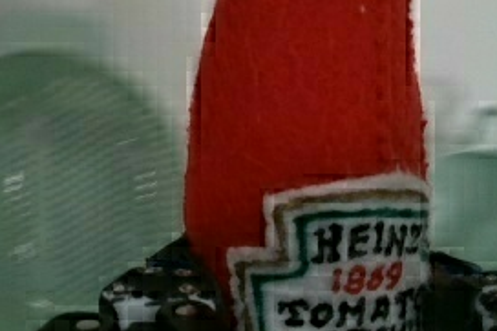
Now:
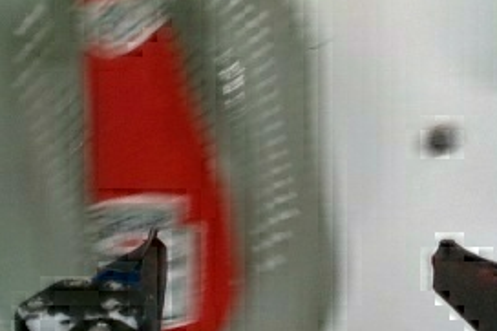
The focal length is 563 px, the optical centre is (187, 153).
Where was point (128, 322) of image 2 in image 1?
on the gripper
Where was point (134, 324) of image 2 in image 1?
on the gripper
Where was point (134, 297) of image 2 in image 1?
on the gripper
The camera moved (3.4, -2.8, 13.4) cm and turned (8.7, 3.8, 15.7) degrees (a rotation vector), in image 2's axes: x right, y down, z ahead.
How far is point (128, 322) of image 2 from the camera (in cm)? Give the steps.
In image 1: it moves with the camera, so can't triangulate
Depth by eye ≈ 10.8 cm
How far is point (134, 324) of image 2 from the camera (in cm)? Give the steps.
In image 1: it moves with the camera, so can't triangulate
Depth by eye ≈ 10.9 cm
